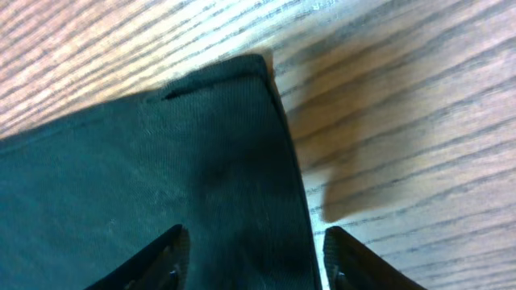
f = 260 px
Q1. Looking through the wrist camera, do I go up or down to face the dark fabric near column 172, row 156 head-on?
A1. Up

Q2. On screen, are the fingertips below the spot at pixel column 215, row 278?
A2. No

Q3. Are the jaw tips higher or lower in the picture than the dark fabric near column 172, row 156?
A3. Lower

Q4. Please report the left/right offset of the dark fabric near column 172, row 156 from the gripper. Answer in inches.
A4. Left: 1.3 inches

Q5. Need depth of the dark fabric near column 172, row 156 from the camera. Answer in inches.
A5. 4.3 inches

